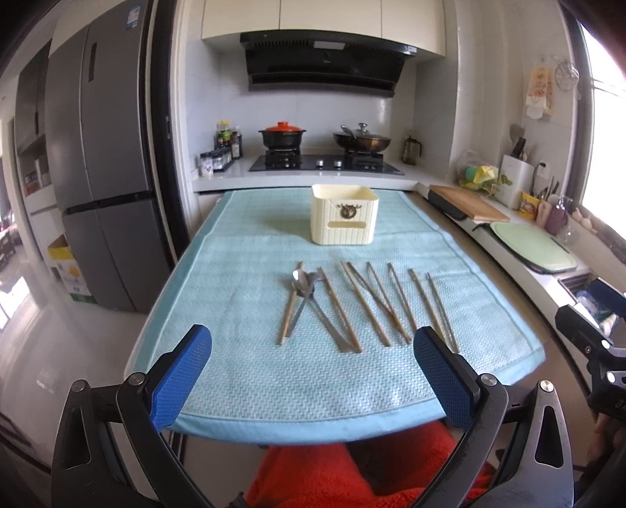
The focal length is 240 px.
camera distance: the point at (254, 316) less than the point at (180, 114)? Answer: Yes
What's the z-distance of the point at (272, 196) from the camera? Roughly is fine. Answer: 0.86 meters
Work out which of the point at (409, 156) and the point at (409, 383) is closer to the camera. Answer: The point at (409, 383)
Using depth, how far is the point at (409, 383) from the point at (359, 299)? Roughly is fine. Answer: 0.18 meters
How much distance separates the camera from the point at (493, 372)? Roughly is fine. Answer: 0.29 meters
